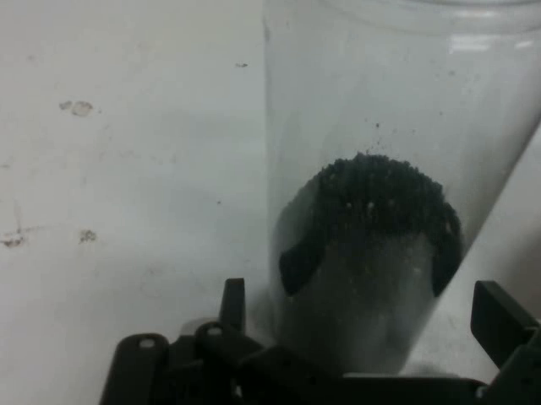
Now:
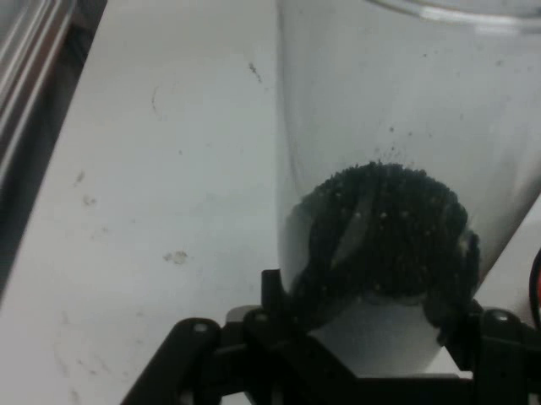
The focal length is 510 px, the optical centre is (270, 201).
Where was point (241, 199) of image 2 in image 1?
[184, 57]
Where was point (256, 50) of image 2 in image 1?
out of view
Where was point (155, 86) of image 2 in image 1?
out of view
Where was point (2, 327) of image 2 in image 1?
out of view
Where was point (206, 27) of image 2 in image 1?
out of view
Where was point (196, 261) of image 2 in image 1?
[104, 118]
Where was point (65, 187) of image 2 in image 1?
out of view
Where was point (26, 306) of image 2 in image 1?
out of view
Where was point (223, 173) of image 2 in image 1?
[167, 25]
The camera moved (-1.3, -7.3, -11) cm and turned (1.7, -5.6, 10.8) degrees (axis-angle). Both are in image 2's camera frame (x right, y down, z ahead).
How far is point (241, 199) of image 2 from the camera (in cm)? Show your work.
Same point in image 1: (184, 57)
Lens distortion: small
Corrected for the turn = (184, 57) rotated by (-1.7, 5.6, -10.8) degrees = (211, 89)
Parallax in y = 89 - 199 = -110 px
Pixels from centre = 89 - 201 = -112 px
Depth = (focal length * move down - pixels from centre * move ahead) / parallax = (510 * (-7.3) - (-112) * (-11)) / (-110) = (-3723 - 1232) / (-110) = -4955 / (-110) = 45.0 cm
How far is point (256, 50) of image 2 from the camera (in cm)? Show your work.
Same point in image 1: out of view, so can't triangulate
Depth ≈ 59.3 cm
